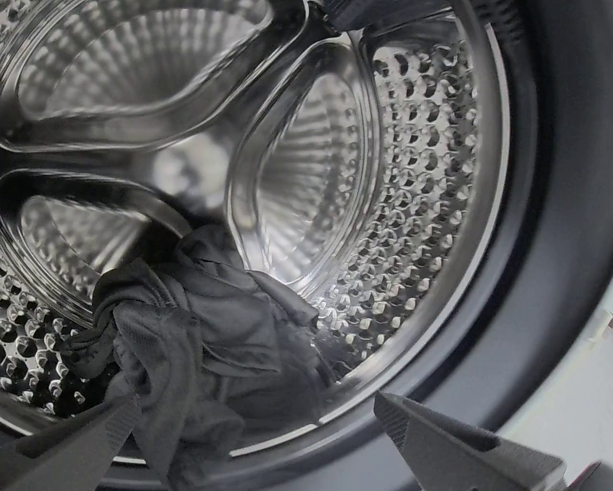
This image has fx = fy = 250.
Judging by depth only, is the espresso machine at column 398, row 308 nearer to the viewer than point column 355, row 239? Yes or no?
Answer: no espresso machine in view
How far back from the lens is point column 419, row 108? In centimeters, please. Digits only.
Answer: 24.3
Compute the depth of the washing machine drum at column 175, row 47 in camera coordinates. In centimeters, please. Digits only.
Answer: 18.3
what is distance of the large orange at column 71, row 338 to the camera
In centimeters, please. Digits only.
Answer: not found
